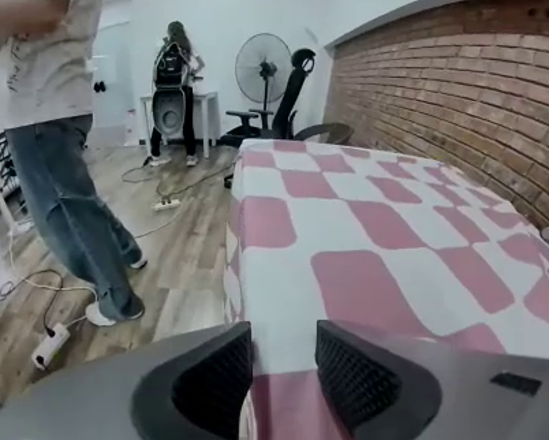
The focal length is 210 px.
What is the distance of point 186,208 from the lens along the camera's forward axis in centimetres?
155.7

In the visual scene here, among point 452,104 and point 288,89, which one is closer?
point 452,104

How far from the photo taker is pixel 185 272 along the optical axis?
1058mm

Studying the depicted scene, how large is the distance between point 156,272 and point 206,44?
272.2 centimetres

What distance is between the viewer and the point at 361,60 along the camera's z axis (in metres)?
1.438

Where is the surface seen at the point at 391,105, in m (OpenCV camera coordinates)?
(0.737, -0.733, 1.092)

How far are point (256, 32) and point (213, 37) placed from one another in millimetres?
534

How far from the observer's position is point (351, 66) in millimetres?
1631

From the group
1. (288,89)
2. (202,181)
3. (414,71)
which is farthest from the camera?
(202,181)

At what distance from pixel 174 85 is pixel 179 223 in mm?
1433

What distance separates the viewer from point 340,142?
1.208 m

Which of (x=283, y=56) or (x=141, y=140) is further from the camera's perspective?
(x=141, y=140)

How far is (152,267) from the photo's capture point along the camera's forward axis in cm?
106.5

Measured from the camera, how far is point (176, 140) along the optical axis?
281.9cm

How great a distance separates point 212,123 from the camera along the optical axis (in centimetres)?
272.3

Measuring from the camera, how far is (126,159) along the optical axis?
234.7 cm

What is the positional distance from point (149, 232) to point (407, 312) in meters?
1.503

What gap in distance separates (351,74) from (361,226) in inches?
83.35

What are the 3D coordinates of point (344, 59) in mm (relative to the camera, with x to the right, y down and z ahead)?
(731, -1724, 1786)

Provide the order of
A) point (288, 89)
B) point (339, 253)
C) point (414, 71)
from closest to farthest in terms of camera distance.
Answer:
point (339, 253), point (414, 71), point (288, 89)

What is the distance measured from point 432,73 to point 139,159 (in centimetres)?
298.0

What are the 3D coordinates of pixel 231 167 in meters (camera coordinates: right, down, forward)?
(-0.487, -0.592, 2.253)

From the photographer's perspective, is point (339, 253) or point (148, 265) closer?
point (339, 253)
